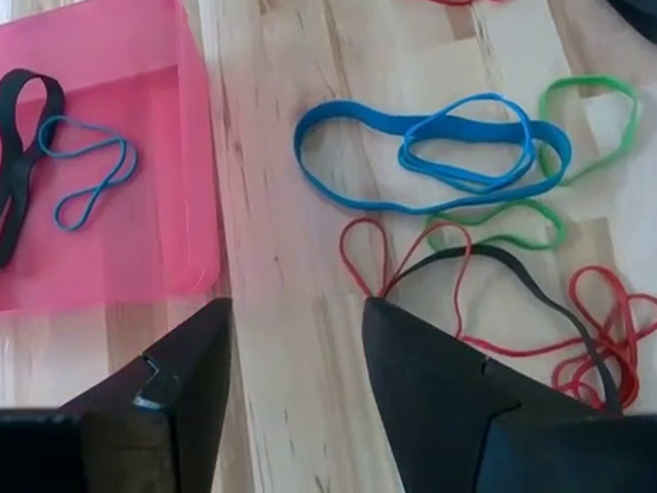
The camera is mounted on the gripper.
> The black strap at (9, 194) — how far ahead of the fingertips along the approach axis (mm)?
225 mm
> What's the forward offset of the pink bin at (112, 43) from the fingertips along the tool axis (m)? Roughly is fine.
0.23 m
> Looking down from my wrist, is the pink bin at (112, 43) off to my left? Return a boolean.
True
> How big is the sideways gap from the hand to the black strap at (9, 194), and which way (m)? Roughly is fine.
0.20 m to the left
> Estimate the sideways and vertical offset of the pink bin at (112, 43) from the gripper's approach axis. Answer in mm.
113 mm to the left, 77 mm up
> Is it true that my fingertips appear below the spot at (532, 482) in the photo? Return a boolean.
False
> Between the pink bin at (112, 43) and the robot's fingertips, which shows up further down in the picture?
The robot's fingertips
